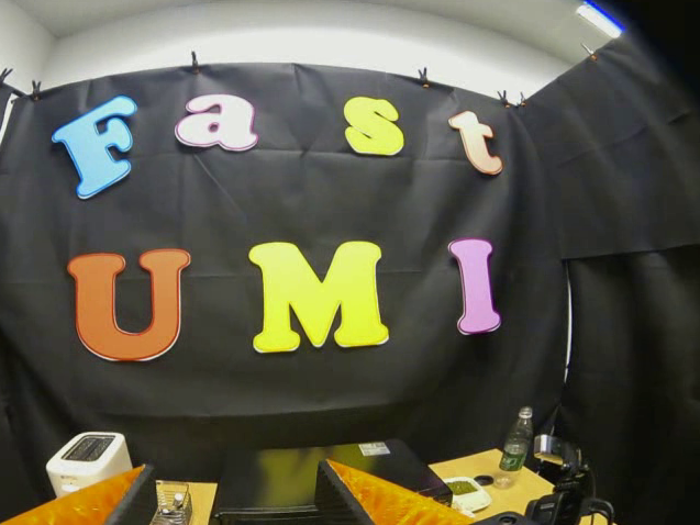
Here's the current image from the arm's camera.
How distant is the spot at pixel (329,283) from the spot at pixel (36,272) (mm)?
688 mm.
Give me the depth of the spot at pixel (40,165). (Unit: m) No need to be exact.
0.61 m.
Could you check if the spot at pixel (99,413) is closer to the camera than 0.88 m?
Yes.
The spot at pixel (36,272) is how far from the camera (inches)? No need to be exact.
22 in.
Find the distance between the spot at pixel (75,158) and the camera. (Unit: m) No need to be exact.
0.65 m.
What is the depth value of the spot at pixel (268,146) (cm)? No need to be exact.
81 cm.
